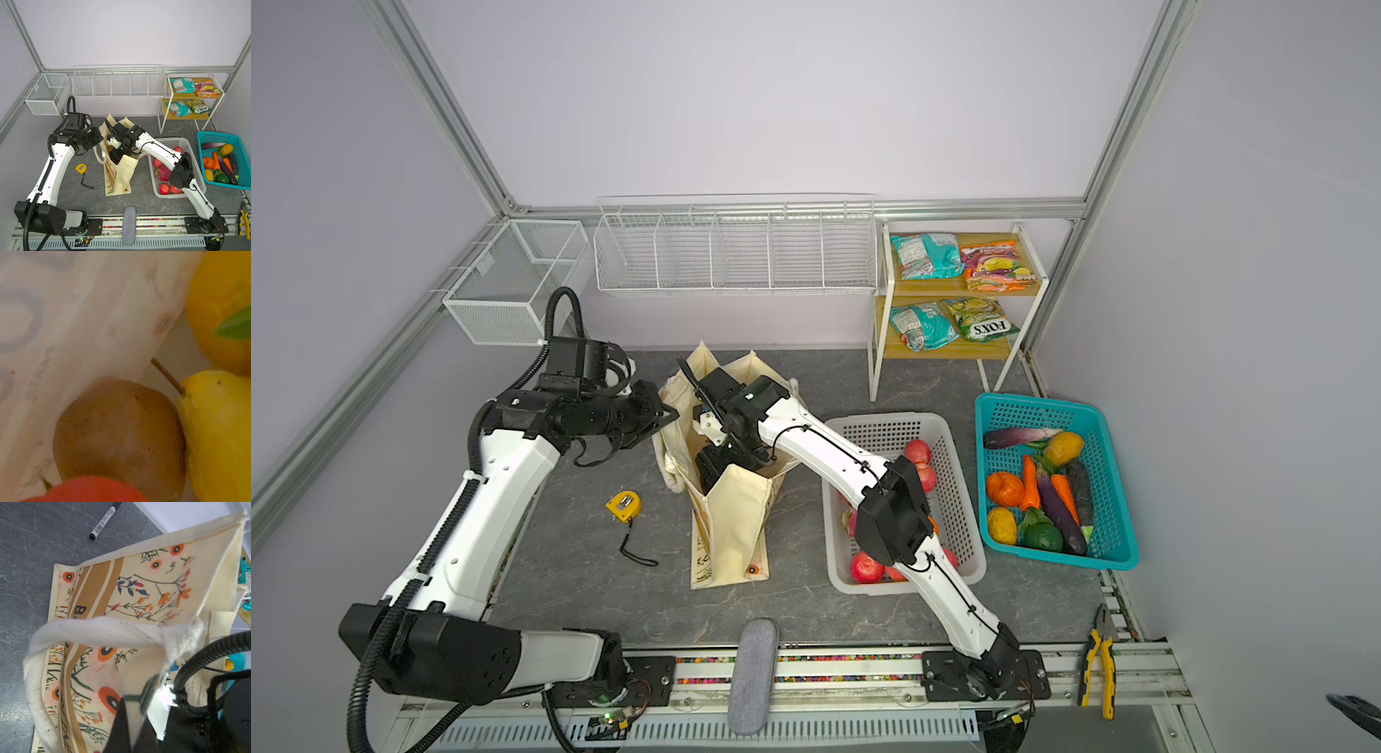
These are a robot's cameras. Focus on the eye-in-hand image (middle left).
Measured from the camera, the point at [250, 287] is 131 millimetres away.
From where the picture was taken, the yellow pear at pixel [249, 450] is about 118 millimetres away.
The actual distance between the point at [202, 307] and the yellow pear at pixel [249, 450] is close to 56 millimetres.
Measured in 3D, the distance from the point at [202, 441] to the point at [194, 393] is 16 millimetres.
